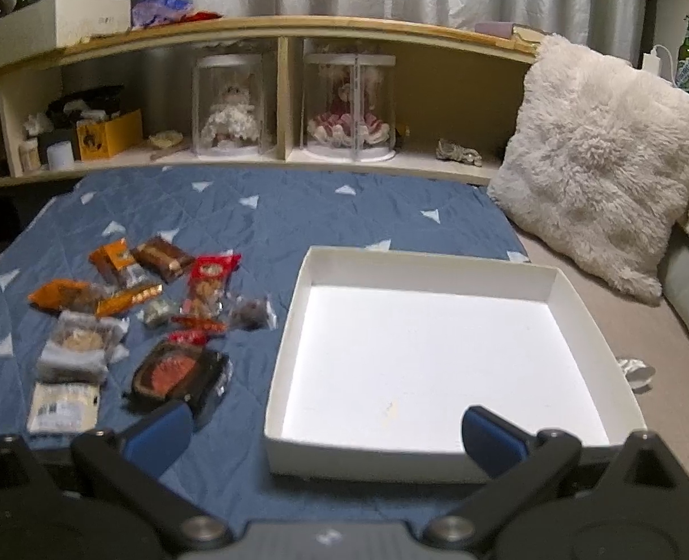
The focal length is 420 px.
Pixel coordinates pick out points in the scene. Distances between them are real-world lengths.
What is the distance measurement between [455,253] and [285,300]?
259 mm

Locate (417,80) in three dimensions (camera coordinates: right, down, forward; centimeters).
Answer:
(18.1, -49.3, 94.0)

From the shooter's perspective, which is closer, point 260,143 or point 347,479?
point 347,479

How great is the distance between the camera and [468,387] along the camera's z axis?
38.8 centimetres

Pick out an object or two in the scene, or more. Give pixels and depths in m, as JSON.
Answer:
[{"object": "white box", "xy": [418, 265], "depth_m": 0.505}]

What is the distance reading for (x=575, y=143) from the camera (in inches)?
22.31

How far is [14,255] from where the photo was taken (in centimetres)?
49.4

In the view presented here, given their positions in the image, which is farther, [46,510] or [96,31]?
[96,31]

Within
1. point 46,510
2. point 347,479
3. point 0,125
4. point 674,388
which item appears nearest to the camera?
point 46,510

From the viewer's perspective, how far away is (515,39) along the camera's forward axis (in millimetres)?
672

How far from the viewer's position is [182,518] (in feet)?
0.18

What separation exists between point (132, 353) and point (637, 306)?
2.341 feet

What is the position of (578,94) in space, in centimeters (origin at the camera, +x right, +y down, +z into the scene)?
(38.4, -31.0, 56.4)

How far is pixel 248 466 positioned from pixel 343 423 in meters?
0.09

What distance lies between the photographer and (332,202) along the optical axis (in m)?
0.69

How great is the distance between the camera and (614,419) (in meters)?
0.33

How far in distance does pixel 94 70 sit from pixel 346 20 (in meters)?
0.79

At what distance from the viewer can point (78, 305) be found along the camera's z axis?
0.41m
